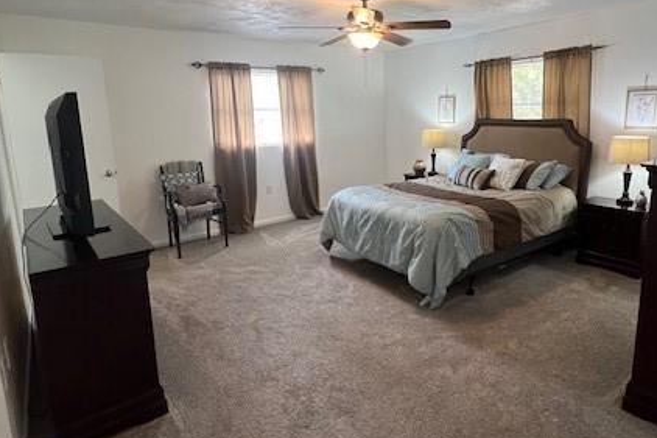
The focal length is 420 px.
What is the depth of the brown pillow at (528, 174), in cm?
454.7
